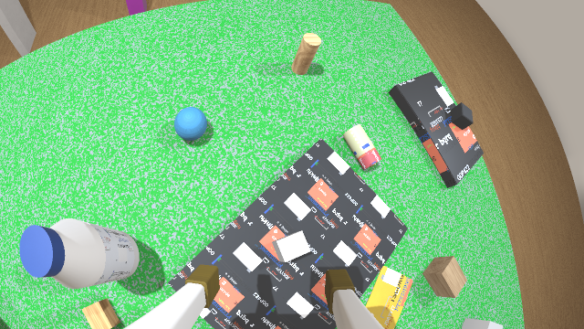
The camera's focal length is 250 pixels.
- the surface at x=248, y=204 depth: 26cm
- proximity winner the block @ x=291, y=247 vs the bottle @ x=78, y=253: the bottle
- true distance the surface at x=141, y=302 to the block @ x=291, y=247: 16cm
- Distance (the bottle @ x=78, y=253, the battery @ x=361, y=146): 29cm
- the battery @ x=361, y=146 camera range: 29cm
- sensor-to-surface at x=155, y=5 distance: 117cm
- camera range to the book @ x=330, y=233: 25cm
